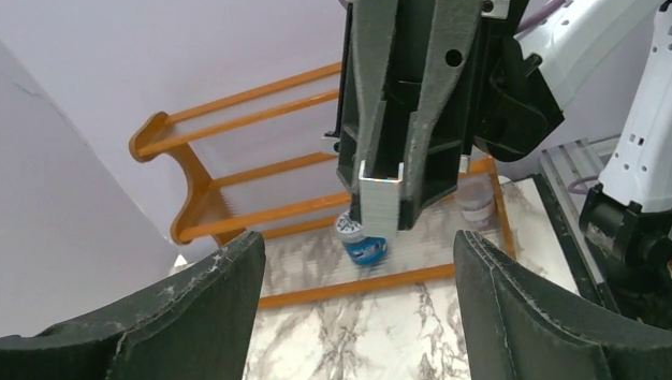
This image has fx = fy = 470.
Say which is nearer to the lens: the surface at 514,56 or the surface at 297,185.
Between the surface at 514,56 and the surface at 297,185, the one that comes first in depth is the surface at 514,56.
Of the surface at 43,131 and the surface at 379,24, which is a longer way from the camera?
Ranking the surface at 43,131 and the surface at 379,24 by depth, the farther comes out as the surface at 43,131.
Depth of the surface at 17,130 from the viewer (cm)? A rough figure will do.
The distance between the lens and the surface at 17,130 is 74 cm.
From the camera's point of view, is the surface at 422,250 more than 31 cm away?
Yep.
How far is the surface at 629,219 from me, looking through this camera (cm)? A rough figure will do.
The range from the camera to the surface at 629,219 is 44 cm.
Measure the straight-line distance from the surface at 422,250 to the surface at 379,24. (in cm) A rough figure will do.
The vector from the surface at 422,250 to the surface at 379,24 has a length of 56 cm.
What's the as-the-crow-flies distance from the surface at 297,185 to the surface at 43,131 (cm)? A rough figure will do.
A string stretched from the surface at 297,185 to the surface at 43,131 would measure 41 cm.
